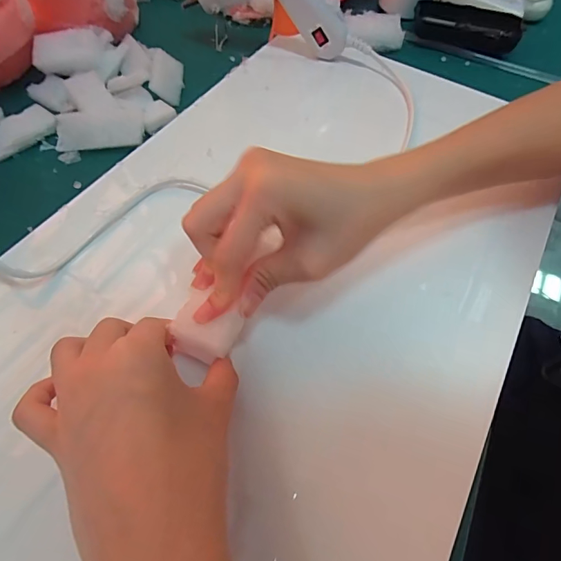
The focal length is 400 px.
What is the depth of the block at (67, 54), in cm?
35.4
